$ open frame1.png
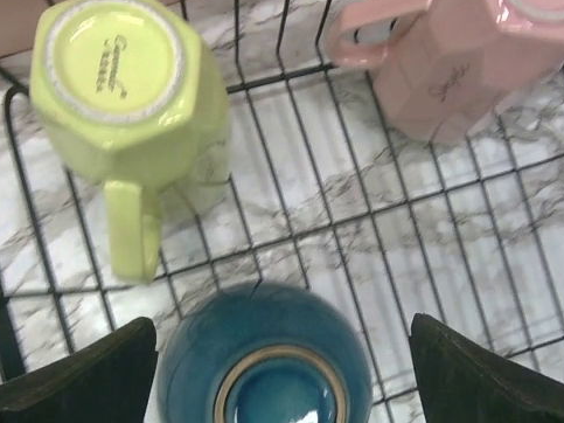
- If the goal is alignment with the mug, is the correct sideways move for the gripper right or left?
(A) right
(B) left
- B
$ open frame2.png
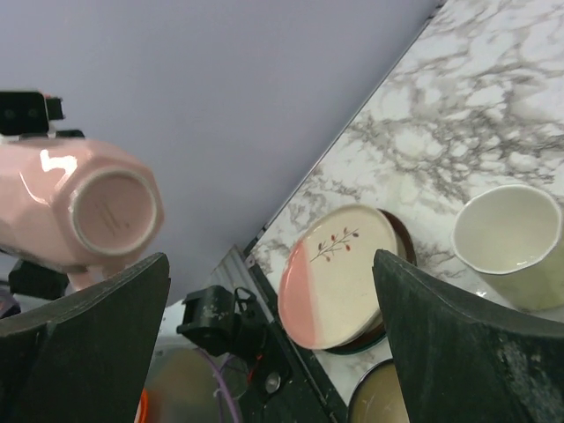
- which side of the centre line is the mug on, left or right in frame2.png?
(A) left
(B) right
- B
